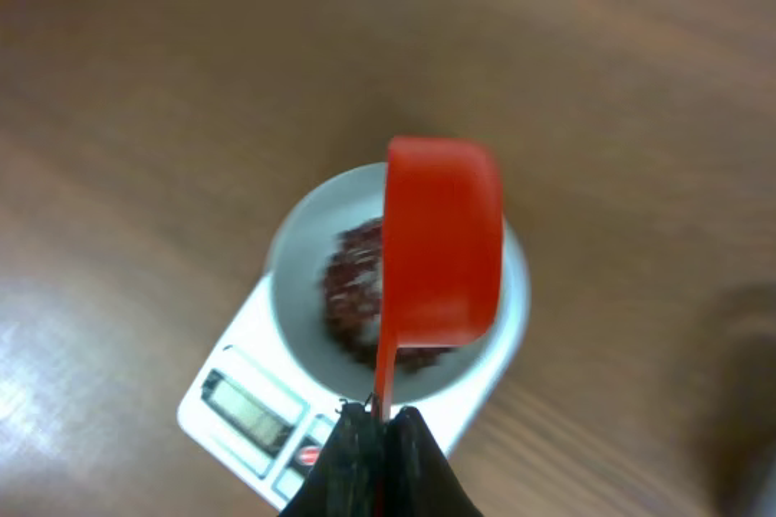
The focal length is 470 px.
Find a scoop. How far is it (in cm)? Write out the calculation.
Pixel: (443, 188)
Edges: (382, 277), (499, 284)
Span in pixels = √((499 − 382)² + (284 − 277)²) = 117 px
Physical span ≈ 2.6 cm
Distance = focal length × physical span ÷ span in pixels = 470 × 2.6 ÷ 117 = 10.4 cm
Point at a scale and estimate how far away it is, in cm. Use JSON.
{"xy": [276, 378], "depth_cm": 28.8}
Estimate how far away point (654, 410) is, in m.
0.273
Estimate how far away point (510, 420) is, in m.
0.283
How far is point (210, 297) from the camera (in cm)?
33.1
